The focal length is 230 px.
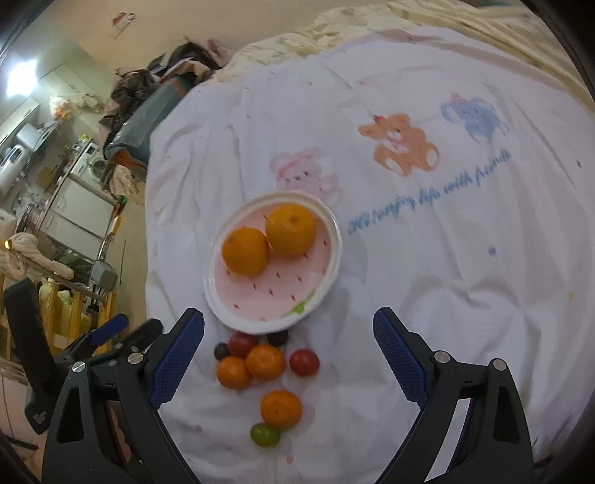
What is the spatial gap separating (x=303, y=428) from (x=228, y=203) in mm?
347

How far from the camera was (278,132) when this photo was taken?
1.353 feet

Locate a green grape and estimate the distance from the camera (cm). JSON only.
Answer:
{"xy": [264, 434], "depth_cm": 18.2}

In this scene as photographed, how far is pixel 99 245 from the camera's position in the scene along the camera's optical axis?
185.4 centimetres

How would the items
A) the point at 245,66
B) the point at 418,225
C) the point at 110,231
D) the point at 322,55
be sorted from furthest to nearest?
1. the point at 110,231
2. the point at 245,66
3. the point at 322,55
4. the point at 418,225

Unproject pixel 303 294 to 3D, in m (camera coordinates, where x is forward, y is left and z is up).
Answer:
(0.268, -0.017, -0.055)

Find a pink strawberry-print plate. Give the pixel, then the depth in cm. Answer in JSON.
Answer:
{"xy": [260, 305], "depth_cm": 28.5}

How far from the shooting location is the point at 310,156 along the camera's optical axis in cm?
34.9

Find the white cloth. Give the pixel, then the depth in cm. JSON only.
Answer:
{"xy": [428, 231], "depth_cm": 22.6}

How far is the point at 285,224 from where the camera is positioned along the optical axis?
0.264 m

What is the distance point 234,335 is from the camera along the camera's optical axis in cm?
27.5

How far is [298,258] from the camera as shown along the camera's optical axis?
0.296 meters

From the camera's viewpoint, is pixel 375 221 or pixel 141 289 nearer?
pixel 375 221

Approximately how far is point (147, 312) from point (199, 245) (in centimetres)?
16.4

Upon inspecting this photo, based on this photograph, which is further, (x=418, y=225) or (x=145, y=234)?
(x=145, y=234)

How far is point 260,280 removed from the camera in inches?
12.00

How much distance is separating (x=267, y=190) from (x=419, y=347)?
1.089 feet

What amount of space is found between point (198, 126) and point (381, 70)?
491 mm

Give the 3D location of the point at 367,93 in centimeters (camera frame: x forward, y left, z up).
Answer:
(35.0, -15.0, 29.6)

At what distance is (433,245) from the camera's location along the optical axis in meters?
0.219
